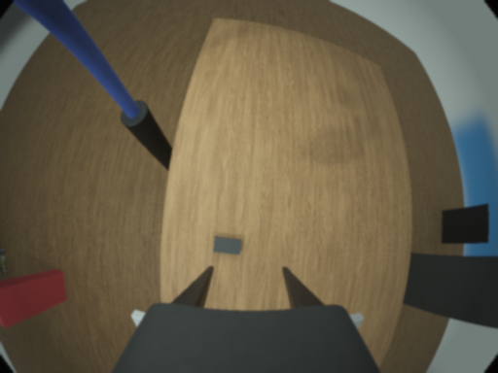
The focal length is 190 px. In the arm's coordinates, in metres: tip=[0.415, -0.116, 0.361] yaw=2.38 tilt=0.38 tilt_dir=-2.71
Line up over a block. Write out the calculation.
Block: at (227, 245)
Going straight down, the gripper lands at: (229, 236)
Gap right in the image ≈ -0.007 m
Gap up in the image ≈ -0.019 m
Image right, in the arm's axes = (cos(yaw), sin(yaw)) = (cos(2.38), sin(2.38)) = (-0.724, 0.690)
Image up, in the arm's axes = (-sin(yaw), cos(yaw)) = (-0.690, -0.724)
Move = gap right × image right + gap up × image up = -0.007 × (-0.724, 0.690) + (-0.019) × (-0.690, -0.724) = (0.018, 0.009) m
Target = tip + move = (0.415, -0.116) + (0.018, 0.009) = (0.433, -0.107) m
Length of the move = √(0.018² + 0.009²) = 0.02012 m
Lined up before moving (within 0.02 m)? 0.02012 ≥ 0.02, so no
